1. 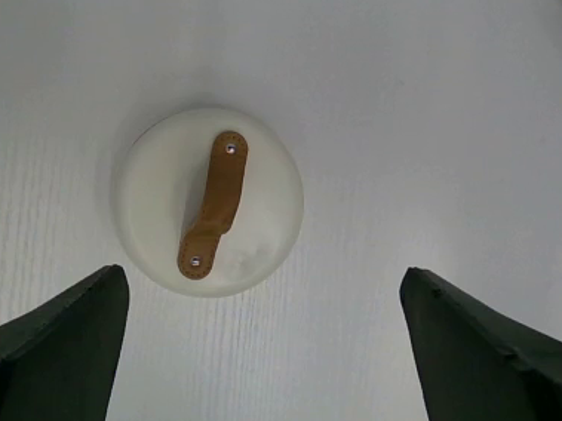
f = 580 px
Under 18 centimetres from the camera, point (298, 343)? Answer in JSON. {"result": false}
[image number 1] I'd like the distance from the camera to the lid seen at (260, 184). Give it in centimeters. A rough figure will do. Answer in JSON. {"result_cm": 32}
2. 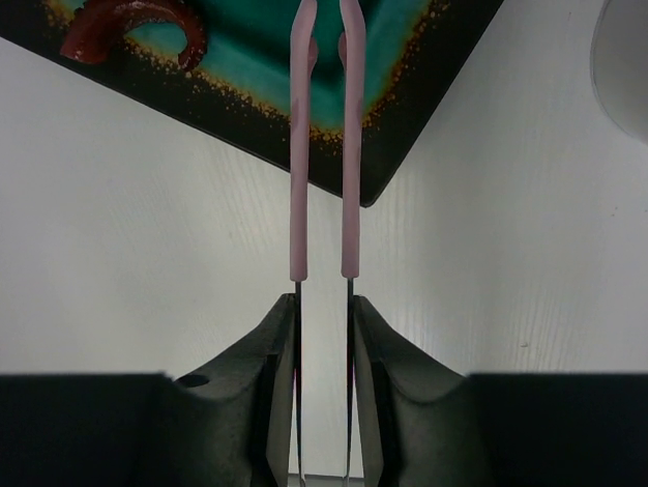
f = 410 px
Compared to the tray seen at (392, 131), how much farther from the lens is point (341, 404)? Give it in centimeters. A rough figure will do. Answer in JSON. {"result_cm": 15}
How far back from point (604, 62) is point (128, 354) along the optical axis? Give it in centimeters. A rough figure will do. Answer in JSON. {"result_cm": 17}
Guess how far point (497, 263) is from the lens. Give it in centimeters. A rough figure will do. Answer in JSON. {"result_cm": 24}
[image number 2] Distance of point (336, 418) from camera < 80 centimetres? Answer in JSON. {"result": true}
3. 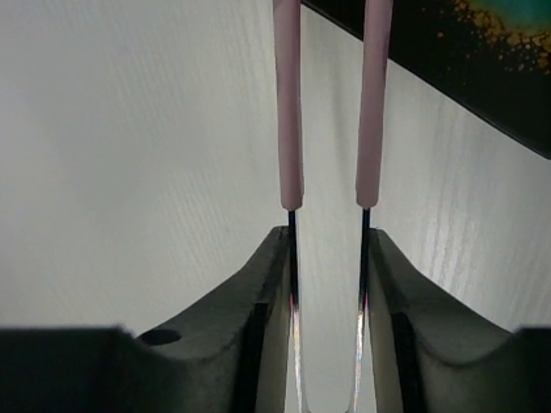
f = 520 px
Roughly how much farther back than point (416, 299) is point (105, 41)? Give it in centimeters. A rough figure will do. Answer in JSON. {"result_cm": 11}
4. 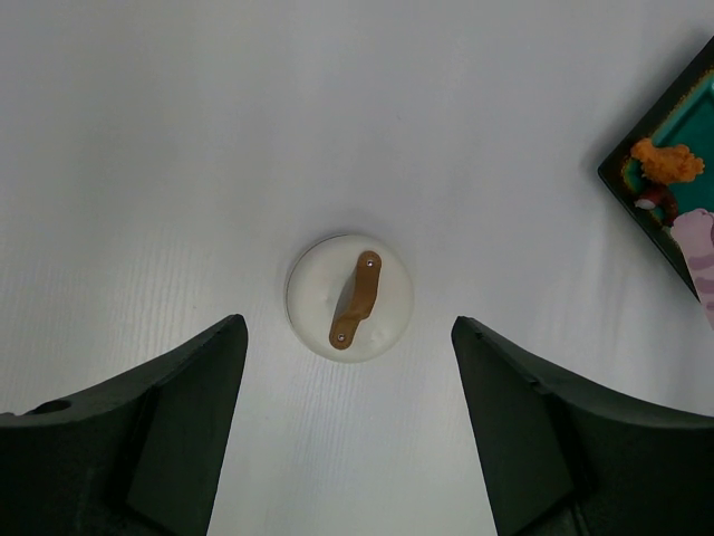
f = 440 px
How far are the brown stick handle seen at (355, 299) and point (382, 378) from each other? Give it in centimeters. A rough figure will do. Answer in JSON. {"result_cm": 9}
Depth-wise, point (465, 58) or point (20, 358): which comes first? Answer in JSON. {"result": "point (20, 358)"}
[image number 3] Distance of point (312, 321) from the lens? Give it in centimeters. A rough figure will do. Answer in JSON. {"result_cm": 29}
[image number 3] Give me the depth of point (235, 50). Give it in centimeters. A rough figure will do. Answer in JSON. {"result_cm": 19}
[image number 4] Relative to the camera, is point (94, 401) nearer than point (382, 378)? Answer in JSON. {"result": true}
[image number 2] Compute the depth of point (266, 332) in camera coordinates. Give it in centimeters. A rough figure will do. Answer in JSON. {"result_cm": 10}
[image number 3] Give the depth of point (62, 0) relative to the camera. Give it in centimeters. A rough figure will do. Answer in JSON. {"result_cm": 19}
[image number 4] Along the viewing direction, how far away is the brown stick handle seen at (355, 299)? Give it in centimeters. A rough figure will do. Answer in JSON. {"result_cm": 34}
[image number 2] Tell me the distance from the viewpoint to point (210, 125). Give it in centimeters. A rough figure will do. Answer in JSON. {"result_cm": 20}
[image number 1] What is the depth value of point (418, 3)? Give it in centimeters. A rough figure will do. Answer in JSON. {"result_cm": 35}
